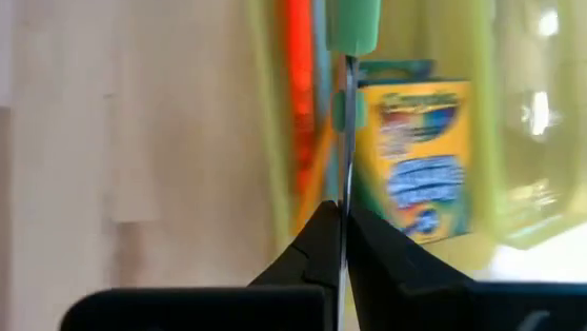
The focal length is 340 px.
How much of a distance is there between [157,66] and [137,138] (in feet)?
0.129

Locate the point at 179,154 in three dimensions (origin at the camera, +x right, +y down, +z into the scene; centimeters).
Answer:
(-6.2, -0.6, 18.9)

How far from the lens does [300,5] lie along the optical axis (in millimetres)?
189

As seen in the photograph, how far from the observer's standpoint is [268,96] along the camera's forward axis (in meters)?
0.202

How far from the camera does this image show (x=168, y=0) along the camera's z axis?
0.599 ft

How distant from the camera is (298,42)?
191 millimetres

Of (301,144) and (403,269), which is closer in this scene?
(403,269)

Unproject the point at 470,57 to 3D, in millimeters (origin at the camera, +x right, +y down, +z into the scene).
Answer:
(132, -80, 244)

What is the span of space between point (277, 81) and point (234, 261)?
109 millimetres

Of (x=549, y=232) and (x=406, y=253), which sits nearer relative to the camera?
(x=406, y=253)

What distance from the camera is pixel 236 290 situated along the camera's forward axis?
36mm

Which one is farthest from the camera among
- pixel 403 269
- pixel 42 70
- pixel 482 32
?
pixel 482 32

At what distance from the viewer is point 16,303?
17.2cm

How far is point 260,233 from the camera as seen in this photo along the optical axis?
0.206 m

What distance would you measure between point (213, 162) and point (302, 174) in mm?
53

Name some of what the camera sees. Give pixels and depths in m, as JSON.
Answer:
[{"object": "green handles", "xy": [352, 7], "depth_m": 0.080}]

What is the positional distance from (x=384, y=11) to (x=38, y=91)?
0.202 meters

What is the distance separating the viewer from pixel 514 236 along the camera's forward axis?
0.878 ft
